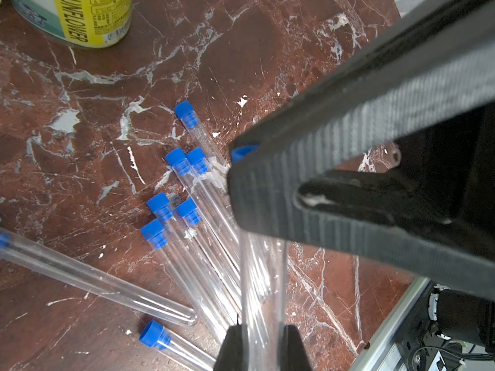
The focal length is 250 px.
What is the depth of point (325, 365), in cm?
27.7
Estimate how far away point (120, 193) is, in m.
0.203
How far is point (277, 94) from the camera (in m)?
0.298
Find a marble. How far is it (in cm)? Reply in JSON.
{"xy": [44, 128], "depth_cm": 18.5}
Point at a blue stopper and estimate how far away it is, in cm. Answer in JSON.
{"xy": [186, 209], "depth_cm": 21.5}
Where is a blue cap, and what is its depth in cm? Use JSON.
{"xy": [154, 335], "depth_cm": 19.0}
